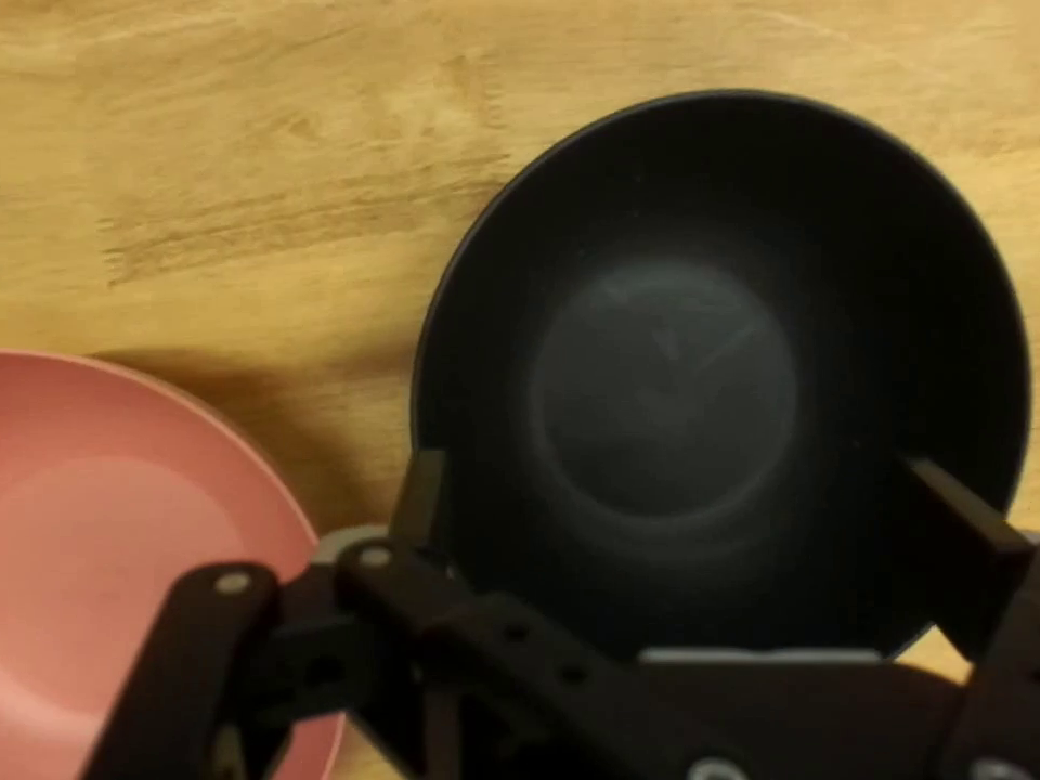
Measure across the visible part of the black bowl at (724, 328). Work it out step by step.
Real size: about 16.0 cm
Edges: (415, 376), (1029, 369)
Apparent size = sqrt((1029 - 415)^2 + (376 - 369)^2) = 614 px
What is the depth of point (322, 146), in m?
0.258
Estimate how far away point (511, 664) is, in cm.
8.5
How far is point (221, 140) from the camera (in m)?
0.255
